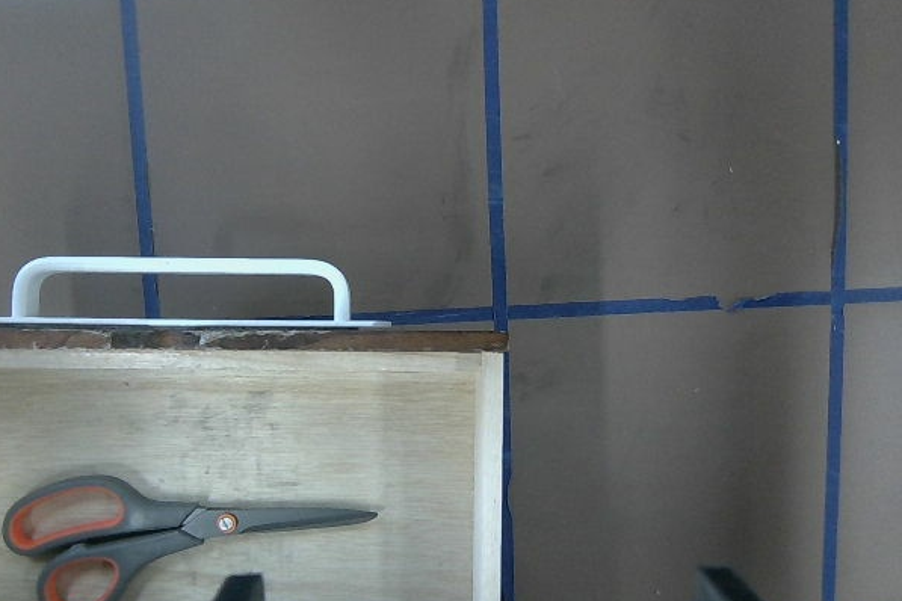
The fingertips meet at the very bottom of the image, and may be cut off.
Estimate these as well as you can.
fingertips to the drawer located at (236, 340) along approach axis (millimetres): 161
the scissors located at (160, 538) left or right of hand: left
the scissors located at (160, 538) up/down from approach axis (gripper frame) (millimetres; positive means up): -75
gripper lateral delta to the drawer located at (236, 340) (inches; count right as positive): -3.8
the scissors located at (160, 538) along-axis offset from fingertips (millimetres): 212
